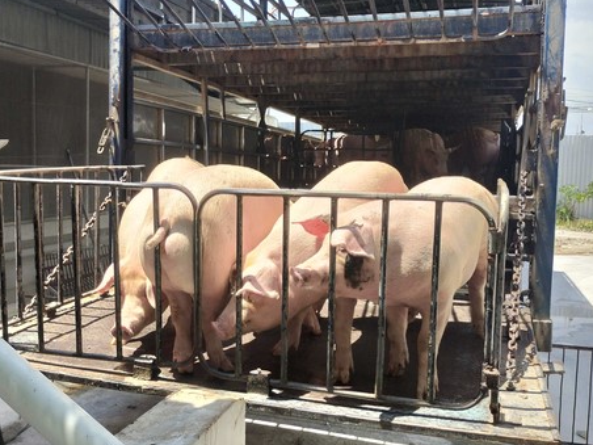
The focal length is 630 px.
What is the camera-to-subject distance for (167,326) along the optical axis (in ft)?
15.8

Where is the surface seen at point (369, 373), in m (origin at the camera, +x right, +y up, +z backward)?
(0.47, -0.99, -4.15)

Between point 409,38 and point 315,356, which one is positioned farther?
point 409,38

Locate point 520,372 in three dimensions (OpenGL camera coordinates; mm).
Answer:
(1371, -921, -3950)

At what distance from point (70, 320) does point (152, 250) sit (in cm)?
158

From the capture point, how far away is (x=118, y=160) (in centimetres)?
590

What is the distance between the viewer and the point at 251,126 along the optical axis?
8931 millimetres

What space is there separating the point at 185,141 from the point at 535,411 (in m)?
5.49

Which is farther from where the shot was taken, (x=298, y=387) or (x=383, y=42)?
(x=383, y=42)

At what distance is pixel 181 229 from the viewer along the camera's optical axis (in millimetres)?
3648

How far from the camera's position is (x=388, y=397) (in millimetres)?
3325

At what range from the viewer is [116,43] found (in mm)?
5762

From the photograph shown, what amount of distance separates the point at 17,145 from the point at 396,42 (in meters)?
9.35

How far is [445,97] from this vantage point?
328 inches

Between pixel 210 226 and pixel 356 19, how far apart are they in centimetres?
262

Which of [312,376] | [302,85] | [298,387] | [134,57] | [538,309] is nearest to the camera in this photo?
[298,387]

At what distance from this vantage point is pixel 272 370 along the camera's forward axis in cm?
409

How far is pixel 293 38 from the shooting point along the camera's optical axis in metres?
5.55

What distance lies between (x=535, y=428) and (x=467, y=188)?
7.15 feet

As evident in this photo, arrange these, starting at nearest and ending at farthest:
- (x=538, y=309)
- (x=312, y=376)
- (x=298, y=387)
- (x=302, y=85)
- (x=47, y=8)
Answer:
(x=298, y=387) → (x=312, y=376) → (x=538, y=309) → (x=302, y=85) → (x=47, y=8)

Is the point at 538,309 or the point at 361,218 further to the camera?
the point at 538,309

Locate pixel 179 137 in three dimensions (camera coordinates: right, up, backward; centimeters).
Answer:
(-176, 128, -928)

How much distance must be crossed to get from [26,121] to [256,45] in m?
8.61
